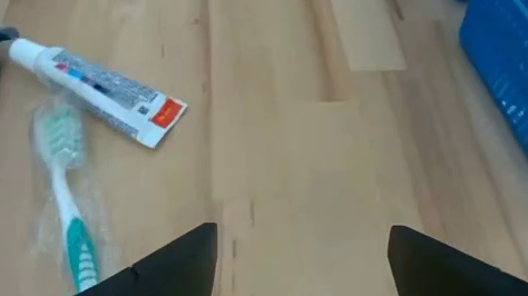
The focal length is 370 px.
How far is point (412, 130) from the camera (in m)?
0.226
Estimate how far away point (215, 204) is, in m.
0.193
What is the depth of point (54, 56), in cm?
20.5
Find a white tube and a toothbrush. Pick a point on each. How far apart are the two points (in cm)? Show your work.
White tube: pixel (132, 107), depth ≈ 20.8 cm
Toothbrush: pixel (58, 129), depth ≈ 20.1 cm
Difference in the image plane ≈ 4.1 cm
Depth difference = 20.8 − 20.1 = 0.7 cm
Total distance = √(difference in the image plane² + depth difference²) = √(4.1² + 0.7²) = 4.2 cm
